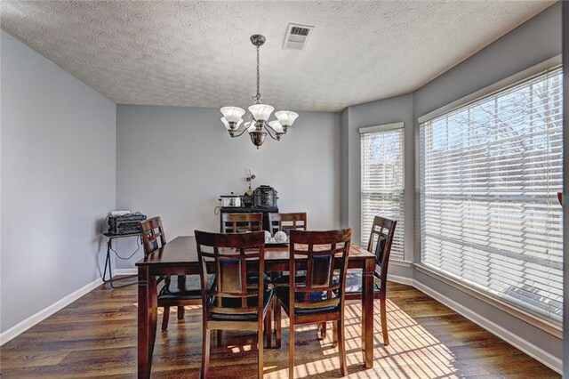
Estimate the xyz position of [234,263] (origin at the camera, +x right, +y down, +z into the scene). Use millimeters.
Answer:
(-313, 463, 1815)

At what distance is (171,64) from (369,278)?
2.81 metres

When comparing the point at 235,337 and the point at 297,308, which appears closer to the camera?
the point at 297,308

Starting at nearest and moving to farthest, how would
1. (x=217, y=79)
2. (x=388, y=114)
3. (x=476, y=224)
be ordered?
(x=476, y=224) → (x=217, y=79) → (x=388, y=114)

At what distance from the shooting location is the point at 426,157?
3641mm

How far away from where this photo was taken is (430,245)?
3.57 meters

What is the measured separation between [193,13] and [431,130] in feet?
9.50

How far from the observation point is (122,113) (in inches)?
175

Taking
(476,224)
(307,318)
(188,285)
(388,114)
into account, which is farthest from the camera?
(388,114)

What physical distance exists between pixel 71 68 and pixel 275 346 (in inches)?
140

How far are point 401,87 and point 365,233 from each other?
2.06m

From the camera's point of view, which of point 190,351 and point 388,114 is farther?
point 388,114

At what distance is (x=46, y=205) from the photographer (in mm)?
2963

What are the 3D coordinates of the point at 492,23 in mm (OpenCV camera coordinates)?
(1664, -1329, 2334)

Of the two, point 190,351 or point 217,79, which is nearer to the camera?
point 190,351

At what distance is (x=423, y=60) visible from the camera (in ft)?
9.69

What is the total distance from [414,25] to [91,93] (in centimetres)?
384

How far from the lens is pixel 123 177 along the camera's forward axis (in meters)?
4.44

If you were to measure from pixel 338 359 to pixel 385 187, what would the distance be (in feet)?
8.44

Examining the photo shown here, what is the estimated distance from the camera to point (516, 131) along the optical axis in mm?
2406

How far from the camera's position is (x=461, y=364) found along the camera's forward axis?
215 centimetres

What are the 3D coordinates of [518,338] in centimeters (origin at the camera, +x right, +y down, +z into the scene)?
(189, 120, 235)

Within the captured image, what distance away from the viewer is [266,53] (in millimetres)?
2777
